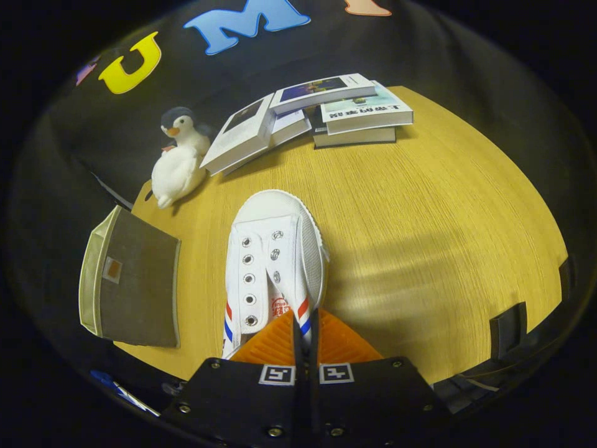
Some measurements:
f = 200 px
From the viewpoint of this photo, the surface at <464, 256> is 18 cm away.
From the viewpoint of this photo, the surface at <183, 223> is 43 cm away.
From the viewpoint of this photo, the surface at <318, 221> is 29 cm away.
